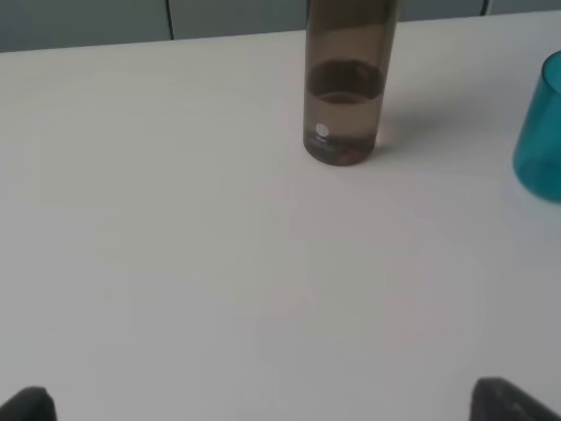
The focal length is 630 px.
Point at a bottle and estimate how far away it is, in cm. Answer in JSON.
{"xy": [349, 31], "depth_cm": 41.9}
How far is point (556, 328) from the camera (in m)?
0.403
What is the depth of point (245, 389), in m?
0.384
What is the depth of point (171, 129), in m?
0.544
